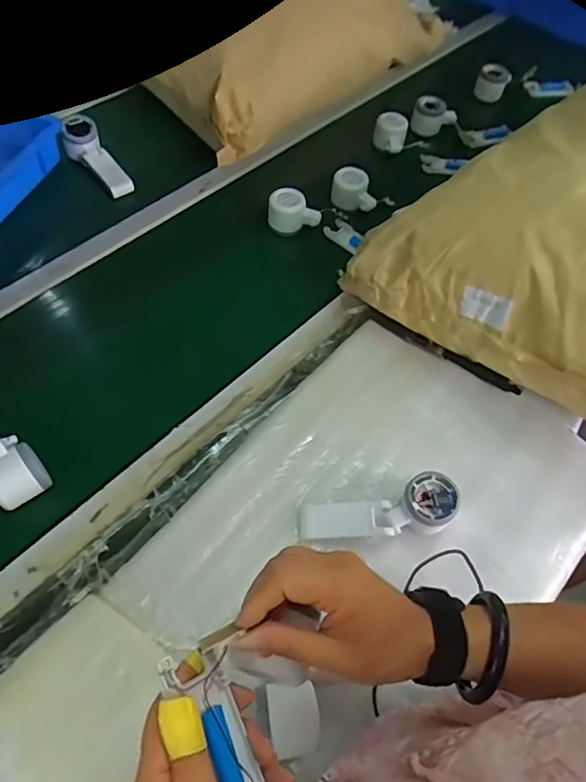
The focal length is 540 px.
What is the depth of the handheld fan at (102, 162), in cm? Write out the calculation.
Edges: (66, 117), (119, 199)
Real span ≈ 16.3 cm
Apparent span = √((119 - 66)² + (199 - 117)²) = 98 px
Distance from the camera = focal length × real span / apparent span = 540 × 16.3 / 98 = 89.8 cm
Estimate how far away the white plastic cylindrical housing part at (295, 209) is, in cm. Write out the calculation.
Edges: (267, 213), (321, 213)
Real span ≈ 8.6 cm
Apparent span = 321 - 267 = 54 px
Distance from the camera = focal length × real span / apparent span = 540 × 8.6 / 54 = 86.0 cm
